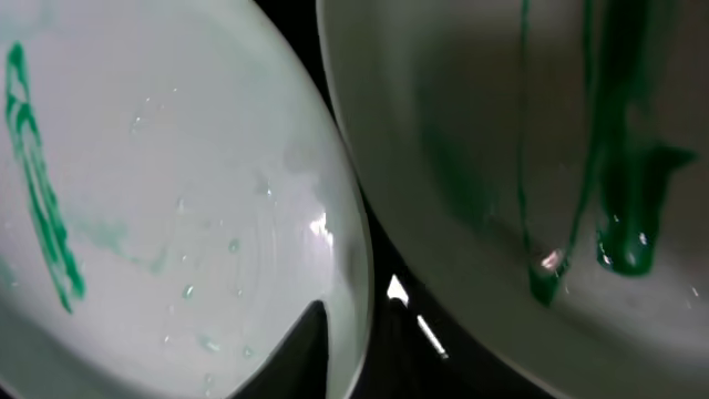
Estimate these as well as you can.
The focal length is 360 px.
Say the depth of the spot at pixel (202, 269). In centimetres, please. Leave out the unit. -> 12
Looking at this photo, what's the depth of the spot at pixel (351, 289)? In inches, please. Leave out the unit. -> 4
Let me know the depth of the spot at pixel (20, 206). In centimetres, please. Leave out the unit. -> 14
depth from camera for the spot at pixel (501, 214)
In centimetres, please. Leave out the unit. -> 9
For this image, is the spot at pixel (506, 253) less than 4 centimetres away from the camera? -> No.
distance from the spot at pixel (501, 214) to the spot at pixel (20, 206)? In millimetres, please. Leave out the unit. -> 171
